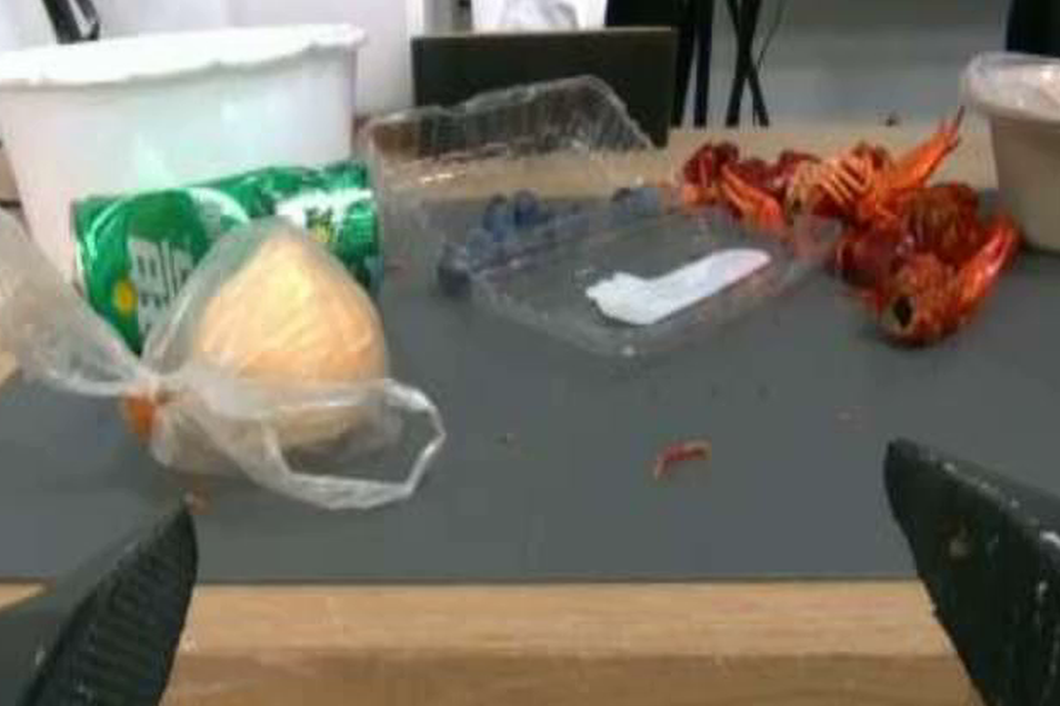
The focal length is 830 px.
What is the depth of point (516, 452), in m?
0.313
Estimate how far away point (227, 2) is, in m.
0.809
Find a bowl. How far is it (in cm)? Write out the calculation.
Location: (122, 115)
Opposite edges: (12, 171), (362, 40)
Size in the image = sqrt((362 - 12)**2 + (171 - 40)**2) = 374 px
Actual size ~ 20.4 cm
Depth = focal length * actual size / size in the image = 830 * 20.4 / 374 = 45.3 cm
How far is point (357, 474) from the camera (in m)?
0.305
